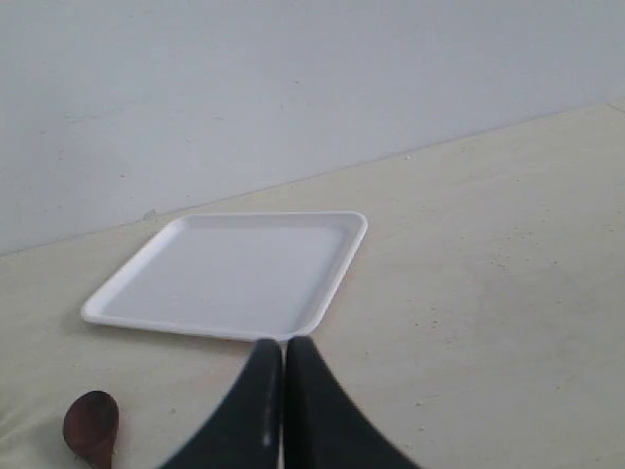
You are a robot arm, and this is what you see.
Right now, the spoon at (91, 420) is 32 centimeters from the gripper tips.
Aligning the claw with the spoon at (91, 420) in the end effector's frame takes 14 centimeters left and 19 centimeters down.
